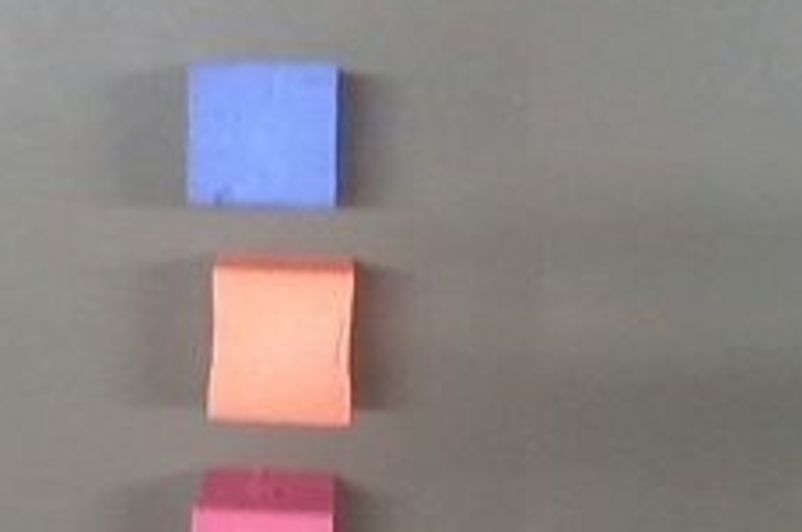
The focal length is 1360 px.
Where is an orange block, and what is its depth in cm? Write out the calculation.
Pixel: (278, 306)
Edge pixels: (279, 421), (283, 260)
Apparent span = √((283 - 279)² + (421 - 260)²) = 161 px
Actual span ≈ 6.8 cm
Depth = focal length · actual span / apparent span = 1360 · 6.8 / 161 = 57.4 cm
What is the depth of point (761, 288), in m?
0.618
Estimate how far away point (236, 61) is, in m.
0.621
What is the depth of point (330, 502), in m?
0.592
